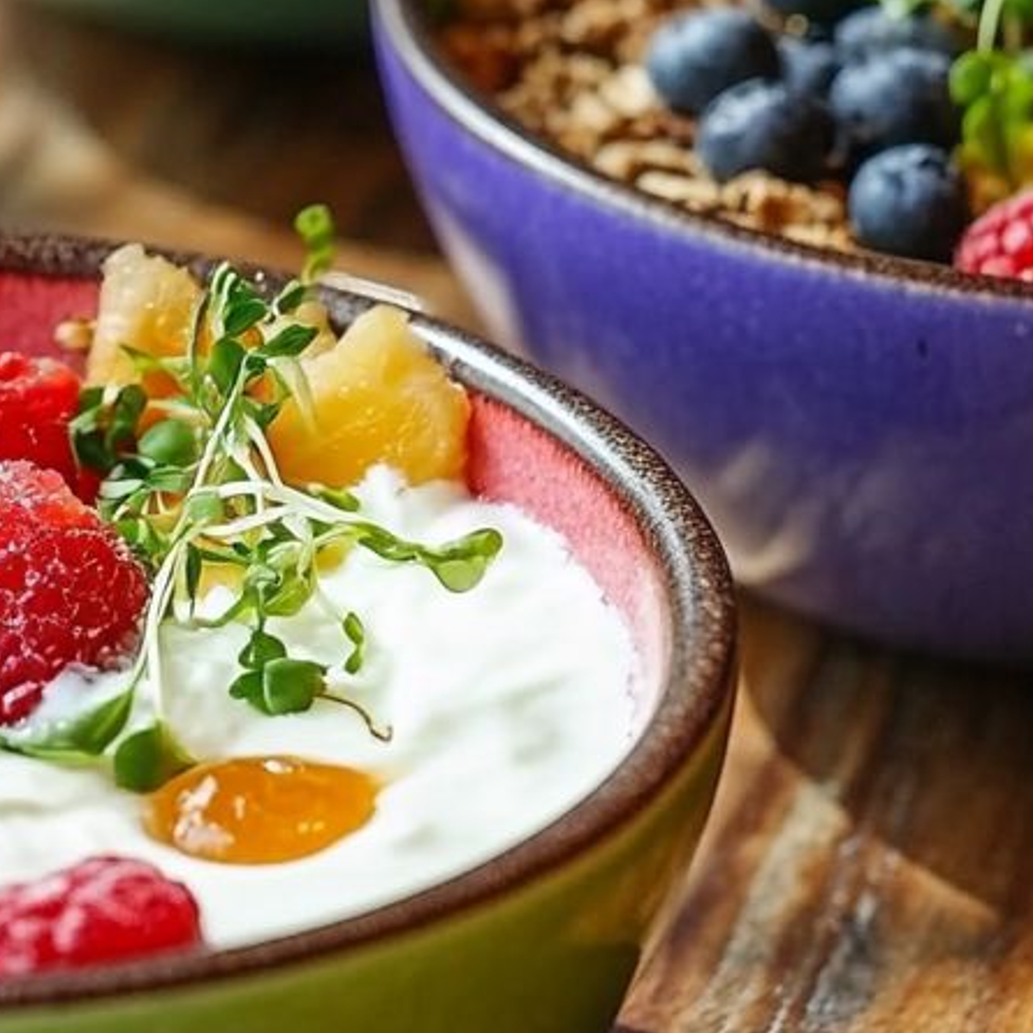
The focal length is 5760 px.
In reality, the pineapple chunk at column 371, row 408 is 1.8cm wide.
